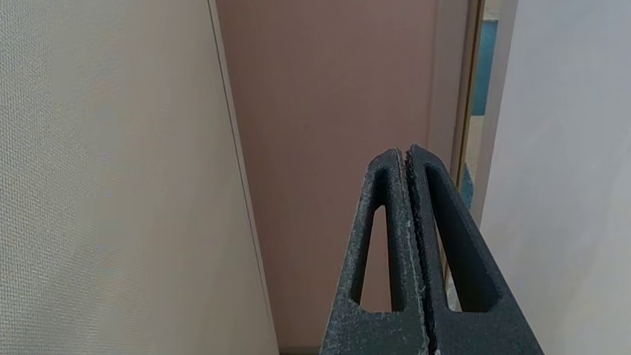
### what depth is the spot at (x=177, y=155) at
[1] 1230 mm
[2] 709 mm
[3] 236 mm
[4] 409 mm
[4]

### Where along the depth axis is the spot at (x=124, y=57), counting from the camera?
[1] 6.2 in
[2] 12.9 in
[2]

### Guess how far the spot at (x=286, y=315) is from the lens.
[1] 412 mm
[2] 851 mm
[2]

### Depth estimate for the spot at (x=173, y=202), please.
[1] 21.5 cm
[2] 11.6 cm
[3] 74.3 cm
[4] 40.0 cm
[4]

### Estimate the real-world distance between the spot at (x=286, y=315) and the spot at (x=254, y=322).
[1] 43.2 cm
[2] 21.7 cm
[2]

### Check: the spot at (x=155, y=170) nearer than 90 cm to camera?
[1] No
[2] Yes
[2]

